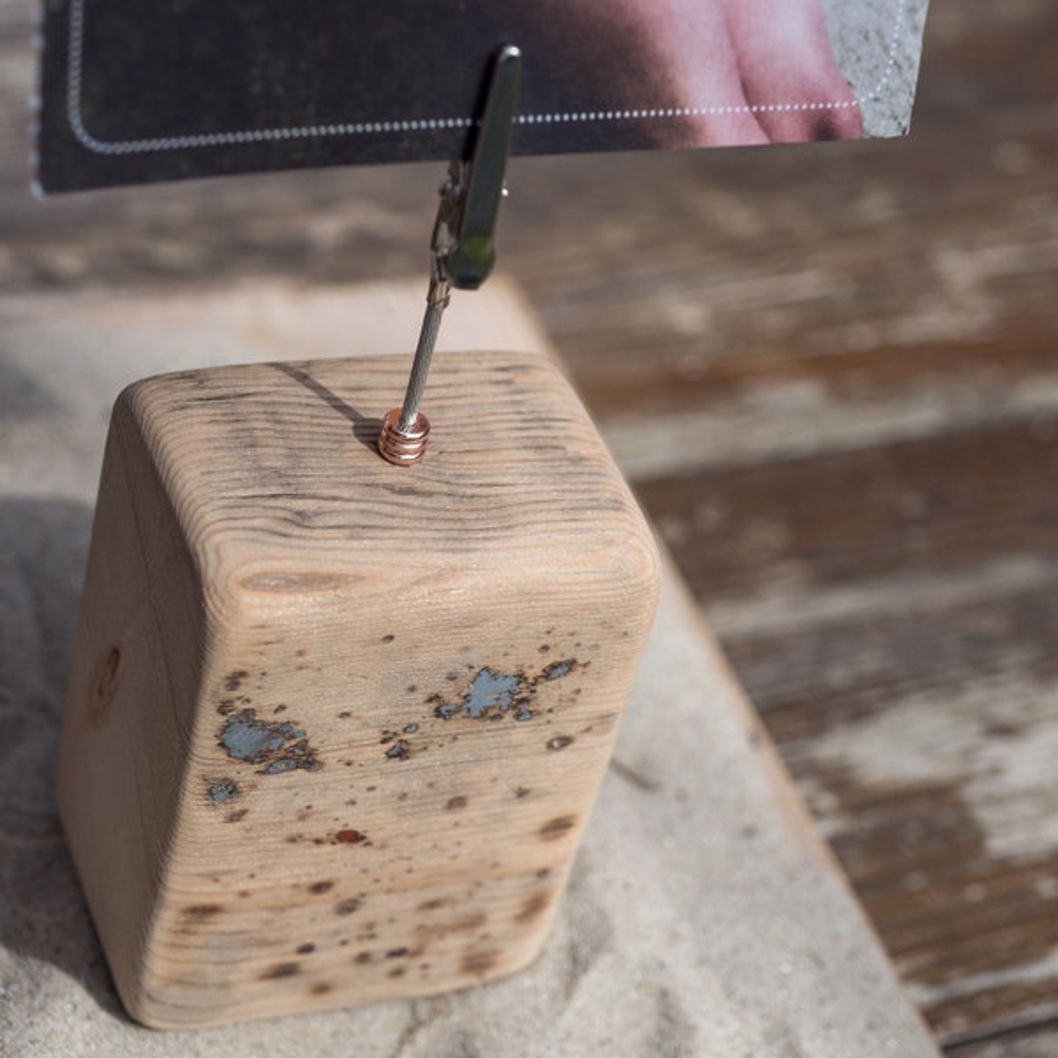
Query: Estimate the actual length of the metal clip.
Result: 2.6 in.
Query: Please determine how far apart the metal clip at (461, 247) and the weathered wood block at (344, 681) are.
Result: Close to 2.8 in.
Query: distance from camera to the weathered wood block at (344, 681)?
Result: Maybe 16.5 in.
Query: Report the depth value at the metal clip.
Result: Its depth is about 16.1 in.
